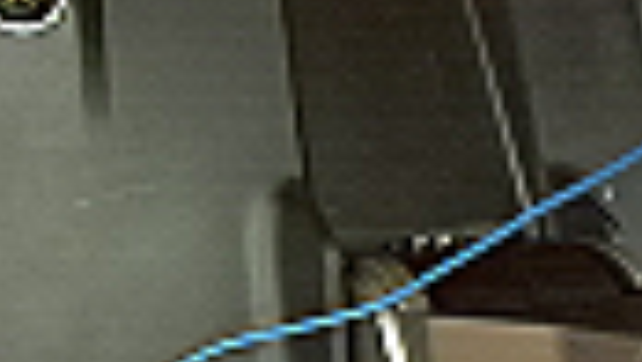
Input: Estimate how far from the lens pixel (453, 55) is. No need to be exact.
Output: Roughly 0.54 m from the viewpoint.
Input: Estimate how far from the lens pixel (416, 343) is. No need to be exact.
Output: Roughly 0.35 m from the viewpoint.
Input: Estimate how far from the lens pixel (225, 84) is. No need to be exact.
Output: Roughly 0.44 m from the viewpoint.
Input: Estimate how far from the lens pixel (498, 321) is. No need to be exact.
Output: Roughly 0.31 m from the viewpoint.
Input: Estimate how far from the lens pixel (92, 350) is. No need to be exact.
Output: Roughly 0.38 m from the viewpoint.
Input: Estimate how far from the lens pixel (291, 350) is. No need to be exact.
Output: Roughly 0.39 m from the viewpoint.
